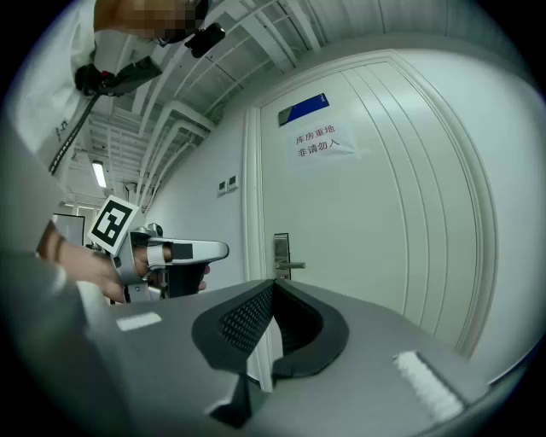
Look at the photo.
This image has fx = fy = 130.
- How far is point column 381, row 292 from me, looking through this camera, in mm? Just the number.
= 317
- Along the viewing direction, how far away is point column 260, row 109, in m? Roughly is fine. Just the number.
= 0.73
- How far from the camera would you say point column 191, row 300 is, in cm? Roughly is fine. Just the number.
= 6
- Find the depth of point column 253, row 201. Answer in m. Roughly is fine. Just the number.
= 0.65
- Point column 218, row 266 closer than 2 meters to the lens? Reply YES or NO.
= YES
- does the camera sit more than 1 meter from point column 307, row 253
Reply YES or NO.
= NO
